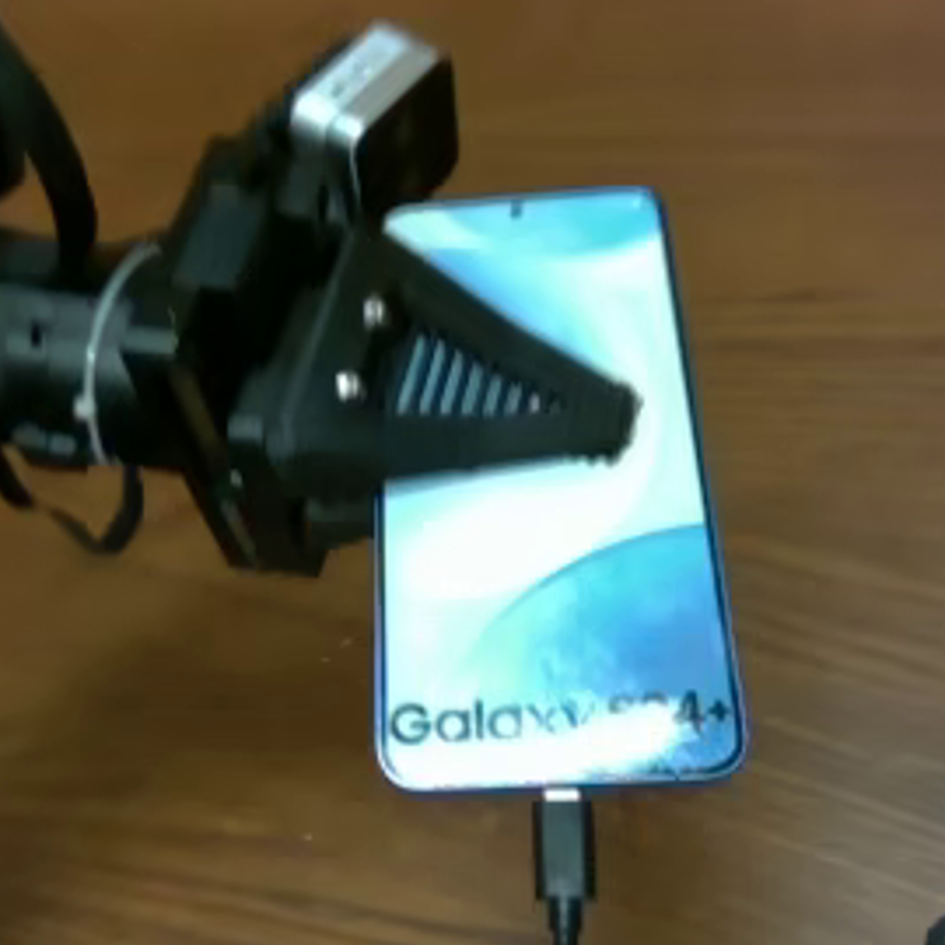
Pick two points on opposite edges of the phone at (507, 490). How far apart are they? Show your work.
True span ≈ 7.1 cm
Endpoints: (383, 496), (704, 483)
Span in the image = √((704 - 383)² + (496 - 483)²) = 321 px
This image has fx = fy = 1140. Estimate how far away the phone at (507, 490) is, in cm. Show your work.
Depth = focal length · true span / span in the image = 1140 · 7.1 / 321 = 25.2 cm
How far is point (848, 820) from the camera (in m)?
0.35
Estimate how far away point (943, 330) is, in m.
0.43
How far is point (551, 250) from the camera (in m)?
0.28
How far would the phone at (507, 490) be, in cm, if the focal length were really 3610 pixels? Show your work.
Depth = focal length · true span / span in the image = 3610 · 7.1 / 321 = 79.8 cm
